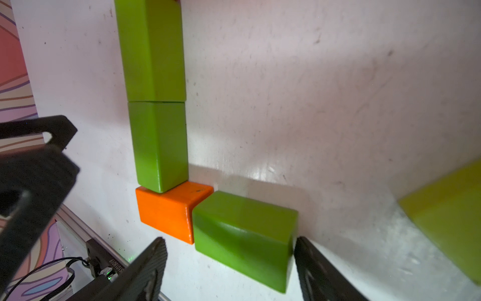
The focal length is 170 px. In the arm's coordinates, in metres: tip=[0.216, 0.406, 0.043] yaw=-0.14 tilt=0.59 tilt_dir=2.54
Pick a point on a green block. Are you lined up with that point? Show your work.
Green block: at (241, 234)
Where the gripper would land: (236, 243)
Gap right in the picture ≈ 0.003 m
Gap up in the picture ≈ 0.006 m
Picture right, in the arm's axes = (cos(yaw), sin(yaw)) = (cos(-0.14), sin(-0.14)) = (0.990, -0.140)
Picture up, in the arm's axes = (-sin(yaw), cos(yaw)) = (0.140, 0.990)
Move = gap right × picture right + gap up × picture up = 0.003 × (0.990, -0.140) + 0.006 × (0.140, 0.990) = (0.004, 0.006) m
Target = tip + move = (0.216, 0.406) + (0.004, 0.006) = (0.220, 0.412) m
Length of the move = √(0.004² + 0.006²) = 0.007 m
Lined up (within 0.02 m)? 0.007 < 0.02, so yes
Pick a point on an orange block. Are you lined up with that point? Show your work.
Orange block: at (166, 211)
Where the gripper would land: (236, 243)
Gap right in the picture ≈ -0.061 m
Gap up in the picture ≈ 0.001 m
Picture right, in the arm's axes = (cos(yaw), sin(yaw)) = (cos(-0.14), sin(-0.14)) = (0.990, -0.140)
Picture up, in the arm's axes = (-sin(yaw), cos(yaw)) = (0.140, 0.990)
Move = gap right × picture right + gap up × picture up = -0.061 × (0.990, -0.140) + 0.001 × (0.140, 0.990) = (-0.060, 0.010) m
Target = tip + move = (0.216, 0.406) + (-0.060, 0.010) = (0.156, 0.416) m
Length of the move = √((-0.060)² + 0.010²) = 0.061 m
Lined up (within 0.02 m)? 0.061 ≥ 0.02, so no
